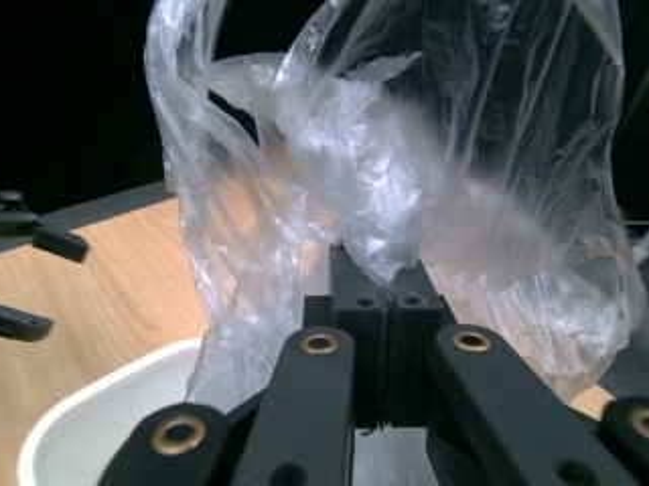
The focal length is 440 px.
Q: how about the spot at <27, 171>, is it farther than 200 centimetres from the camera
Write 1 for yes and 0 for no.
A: 0
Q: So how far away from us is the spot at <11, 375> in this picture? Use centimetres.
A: The camera is 42.0 centimetres from the spot at <11, 375>.
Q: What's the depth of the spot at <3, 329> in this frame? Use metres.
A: 0.290 metres or so.
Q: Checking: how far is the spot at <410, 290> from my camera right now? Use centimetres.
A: Somewhere near 8.7 centimetres.
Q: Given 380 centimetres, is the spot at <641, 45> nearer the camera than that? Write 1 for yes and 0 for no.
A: 1
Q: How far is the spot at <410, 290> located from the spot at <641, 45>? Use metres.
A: It comes to 2.059 metres.
